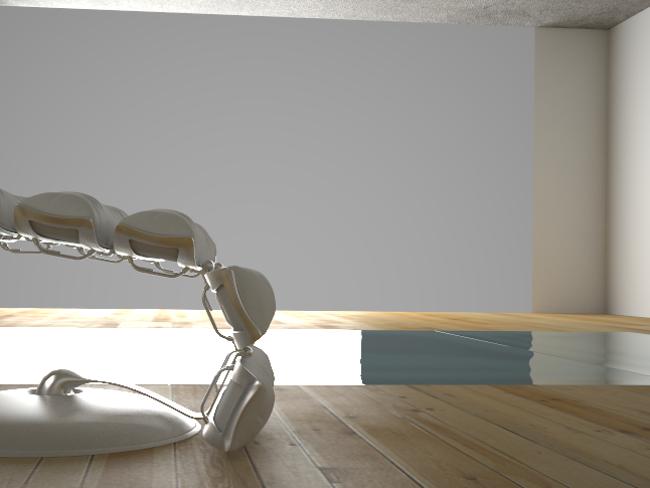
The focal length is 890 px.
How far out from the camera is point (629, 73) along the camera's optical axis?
24.9 feet

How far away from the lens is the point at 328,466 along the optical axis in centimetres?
134

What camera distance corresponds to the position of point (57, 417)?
4.72 ft

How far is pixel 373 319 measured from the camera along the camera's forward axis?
6.11 metres

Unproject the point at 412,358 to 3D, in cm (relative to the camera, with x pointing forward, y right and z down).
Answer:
(317, 31, 41)

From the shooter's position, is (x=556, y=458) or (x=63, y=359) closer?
(x=556, y=458)

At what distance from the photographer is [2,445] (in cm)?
136

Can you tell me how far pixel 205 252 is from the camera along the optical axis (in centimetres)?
162

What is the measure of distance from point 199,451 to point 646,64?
22.1 feet

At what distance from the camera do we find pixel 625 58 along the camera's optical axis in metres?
7.67

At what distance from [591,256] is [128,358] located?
574 cm

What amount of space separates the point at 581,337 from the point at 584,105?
3.88m

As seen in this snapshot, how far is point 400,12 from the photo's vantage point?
740 centimetres

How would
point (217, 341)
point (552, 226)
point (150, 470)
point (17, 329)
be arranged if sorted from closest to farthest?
1. point (150, 470)
2. point (217, 341)
3. point (17, 329)
4. point (552, 226)

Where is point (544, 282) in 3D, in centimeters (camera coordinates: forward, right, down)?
(779, 187, 33)

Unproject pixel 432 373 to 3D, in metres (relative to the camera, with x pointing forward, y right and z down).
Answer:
(2.69, 0.32, 0.39)

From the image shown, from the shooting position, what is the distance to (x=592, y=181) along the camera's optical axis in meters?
7.90

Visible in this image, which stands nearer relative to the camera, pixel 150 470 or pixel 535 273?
pixel 150 470

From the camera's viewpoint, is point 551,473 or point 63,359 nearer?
point 551,473

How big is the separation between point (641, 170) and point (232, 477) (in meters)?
6.73

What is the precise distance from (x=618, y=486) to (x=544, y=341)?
2993 millimetres

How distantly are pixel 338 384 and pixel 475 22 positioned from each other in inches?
233

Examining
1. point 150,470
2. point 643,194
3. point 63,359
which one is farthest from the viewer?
point 643,194
